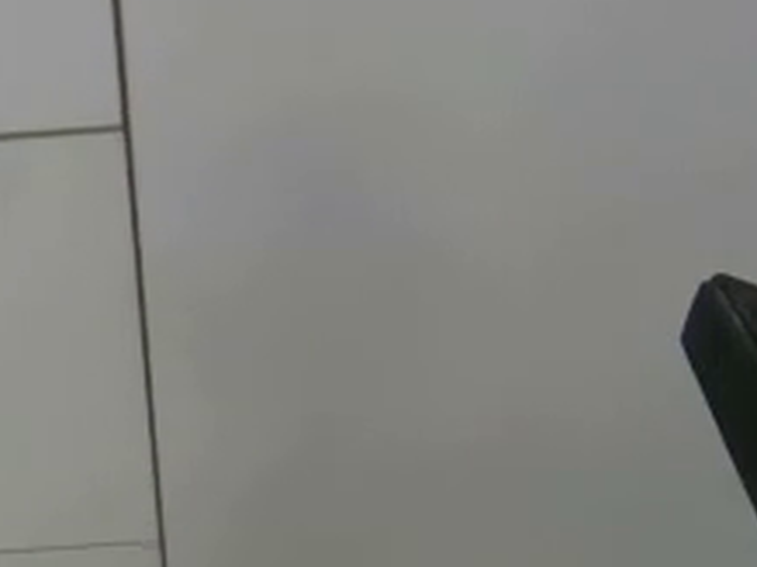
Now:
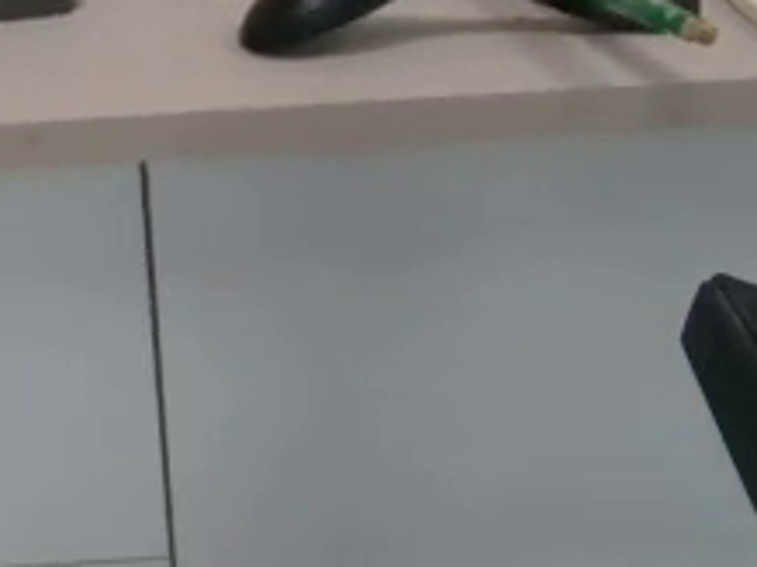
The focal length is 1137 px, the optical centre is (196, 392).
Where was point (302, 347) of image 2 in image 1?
out of view
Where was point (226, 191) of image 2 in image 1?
out of view
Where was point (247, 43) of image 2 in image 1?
out of view
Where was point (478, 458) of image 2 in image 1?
out of view
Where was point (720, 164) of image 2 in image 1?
out of view
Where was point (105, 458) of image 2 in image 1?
out of view
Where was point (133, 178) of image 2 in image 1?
out of view
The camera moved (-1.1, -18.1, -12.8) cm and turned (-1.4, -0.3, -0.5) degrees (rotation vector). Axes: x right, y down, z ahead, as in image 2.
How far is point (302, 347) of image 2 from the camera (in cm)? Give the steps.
Match in image 1: out of view, so can't triangulate
Depth ≈ 44.9 cm
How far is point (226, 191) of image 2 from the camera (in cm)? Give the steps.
Match in image 1: out of view, so can't triangulate
Depth ≈ 40.0 cm
